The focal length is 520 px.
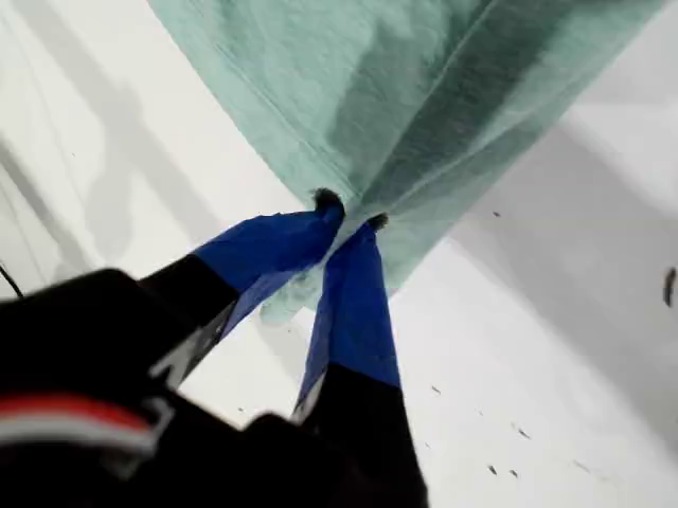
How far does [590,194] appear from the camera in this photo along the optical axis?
0.135 m

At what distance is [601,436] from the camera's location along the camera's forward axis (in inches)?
6.59

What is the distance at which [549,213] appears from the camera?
143 millimetres

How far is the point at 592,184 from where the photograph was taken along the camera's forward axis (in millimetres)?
134
